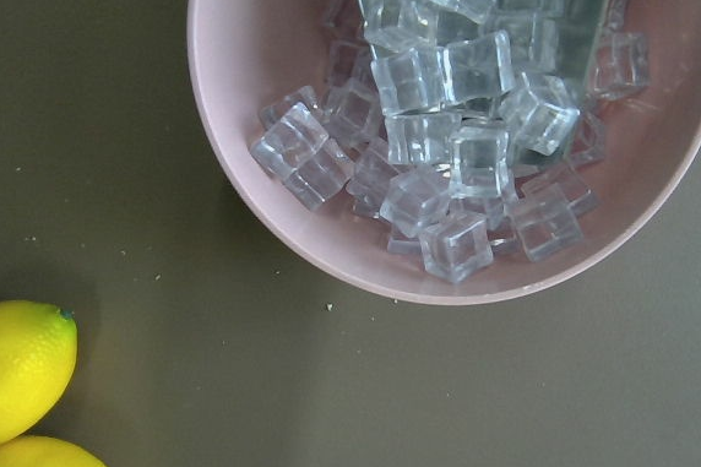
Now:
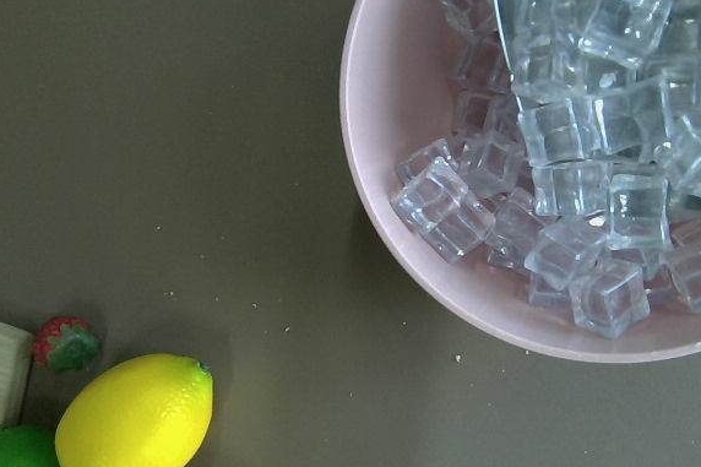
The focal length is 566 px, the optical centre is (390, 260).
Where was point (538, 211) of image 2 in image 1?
[390, 160]
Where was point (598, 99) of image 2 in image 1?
[445, 51]
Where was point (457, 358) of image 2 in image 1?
[329, 307]
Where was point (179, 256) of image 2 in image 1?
[41, 200]
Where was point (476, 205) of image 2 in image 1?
[338, 153]
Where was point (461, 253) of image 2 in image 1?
[323, 201]
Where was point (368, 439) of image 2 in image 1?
[240, 386]
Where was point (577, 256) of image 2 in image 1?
[423, 204]
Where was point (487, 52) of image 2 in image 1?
[355, 0]
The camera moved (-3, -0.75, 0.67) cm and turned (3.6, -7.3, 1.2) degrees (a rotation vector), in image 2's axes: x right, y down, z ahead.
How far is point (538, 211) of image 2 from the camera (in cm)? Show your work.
Same point in image 1: (390, 160)
Lens distortion: small
With the camera's turn undone = (390, 160) rotated by (-3.6, 7.3, -1.2) degrees = (460, 195)
Shift in x = 460 − 538 = -78 px
Pixels from centre = 460 − 390 = 70 px
Depth = (focal length × move right − pixels from centre × move ahead) / shift = (566 × (-3) − 70 × 0.67) / (-78) = (-1698 − 46.9) / (-78) = -1744.9 / (-78) = 22.4 cm
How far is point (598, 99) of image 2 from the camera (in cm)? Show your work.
Same point in image 1: (445, 51)
Lens distortion: small
With the camera's turn undone = (445, 51) rotated by (-3.6, 7.3, -1.2) degrees = (513, 85)
Shift in x = 513 − 598 = -85 px
Pixels from centre = 513 − 390 = 123 px
Depth = (focal length × move right − pixels from centre × move ahead) / shift = (566 × (-3) − 123 × 0.67) / (-85) = (-1698 − 82.41) / (-85) = -1780.41 / (-85) = 20.9 cm
